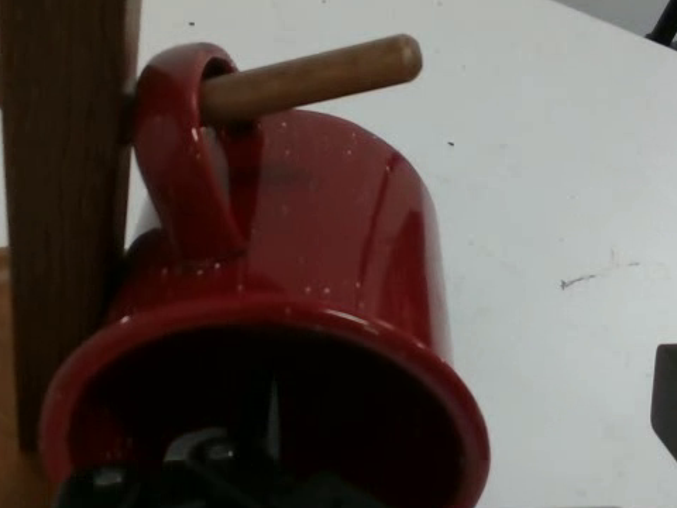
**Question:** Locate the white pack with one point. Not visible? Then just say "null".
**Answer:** null

**Question:** At which pixel can you see the red mug, and how far away, in cm? Not visible? Then just say "null".
**Answer:** (292, 281), 17.4 cm

**Question:** Tell me if the spot at (385, 191) is nearer to the camera than 10 cm.
**Answer:** no

